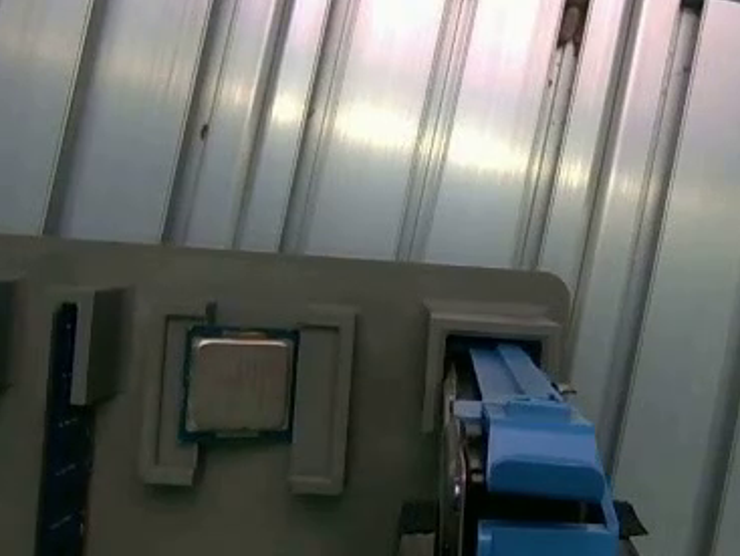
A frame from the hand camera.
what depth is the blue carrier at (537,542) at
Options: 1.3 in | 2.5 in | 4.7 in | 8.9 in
4.7 in
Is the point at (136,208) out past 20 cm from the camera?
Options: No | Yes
Yes
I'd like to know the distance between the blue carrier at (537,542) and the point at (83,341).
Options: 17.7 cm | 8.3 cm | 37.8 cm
17.7 cm
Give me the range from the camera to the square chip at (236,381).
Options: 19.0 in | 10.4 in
10.4 in
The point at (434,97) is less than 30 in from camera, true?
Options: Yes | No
Yes
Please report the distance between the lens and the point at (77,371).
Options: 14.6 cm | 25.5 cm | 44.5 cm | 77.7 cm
25.5 cm
